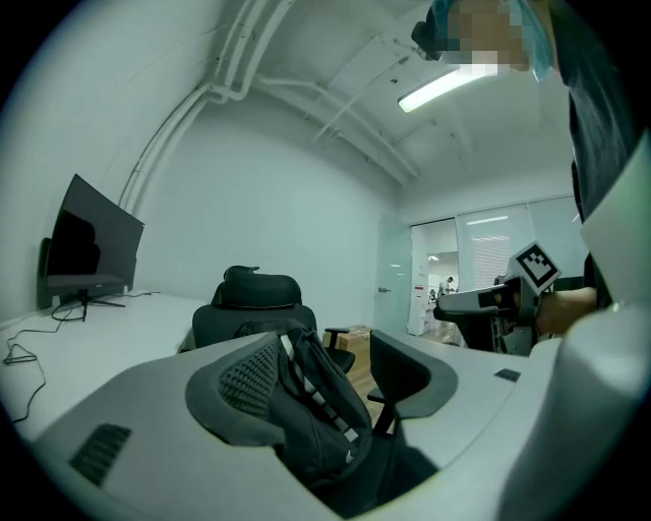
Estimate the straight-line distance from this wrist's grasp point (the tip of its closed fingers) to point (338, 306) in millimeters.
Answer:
2141

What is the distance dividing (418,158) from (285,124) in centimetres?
290.7

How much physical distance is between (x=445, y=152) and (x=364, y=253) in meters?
2.928

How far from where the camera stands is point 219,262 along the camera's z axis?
1.259m

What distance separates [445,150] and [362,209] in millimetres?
2364

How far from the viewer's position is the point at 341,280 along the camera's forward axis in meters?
2.208

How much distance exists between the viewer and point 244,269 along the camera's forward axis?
39.51 inches

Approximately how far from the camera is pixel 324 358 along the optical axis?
42.5 cm

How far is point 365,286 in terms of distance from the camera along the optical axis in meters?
2.525

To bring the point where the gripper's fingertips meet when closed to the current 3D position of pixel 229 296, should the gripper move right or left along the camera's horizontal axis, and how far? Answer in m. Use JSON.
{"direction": "left", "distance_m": 0.363}

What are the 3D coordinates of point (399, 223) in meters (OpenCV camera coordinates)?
(1.606, -0.789, 3.100)

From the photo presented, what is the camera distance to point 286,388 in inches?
14.51

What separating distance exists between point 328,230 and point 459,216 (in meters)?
2.621

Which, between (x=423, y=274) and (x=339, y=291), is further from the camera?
(x=423, y=274)

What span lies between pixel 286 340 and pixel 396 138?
3.677 meters

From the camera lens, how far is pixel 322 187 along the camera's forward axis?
83.66 inches

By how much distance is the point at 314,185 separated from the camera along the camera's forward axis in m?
2.030

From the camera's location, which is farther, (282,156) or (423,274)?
(423,274)

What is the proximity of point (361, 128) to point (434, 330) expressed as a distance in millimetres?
5019

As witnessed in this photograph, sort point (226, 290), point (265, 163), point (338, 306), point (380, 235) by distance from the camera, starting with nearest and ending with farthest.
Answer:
point (226, 290)
point (265, 163)
point (338, 306)
point (380, 235)

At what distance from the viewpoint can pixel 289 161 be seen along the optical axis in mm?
1793

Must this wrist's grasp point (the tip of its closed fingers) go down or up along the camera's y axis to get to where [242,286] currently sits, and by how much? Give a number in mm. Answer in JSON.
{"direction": "down", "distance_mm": 55}

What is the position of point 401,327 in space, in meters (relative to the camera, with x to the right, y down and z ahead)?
(1.590, 1.421, 2.871)

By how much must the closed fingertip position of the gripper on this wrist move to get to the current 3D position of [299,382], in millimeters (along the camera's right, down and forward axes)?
(-86, 316, 275)

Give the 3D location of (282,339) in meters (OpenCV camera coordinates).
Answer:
(-0.153, 0.285, 0.498)

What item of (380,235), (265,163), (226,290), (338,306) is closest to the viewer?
(226,290)

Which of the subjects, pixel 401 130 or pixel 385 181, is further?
pixel 385 181
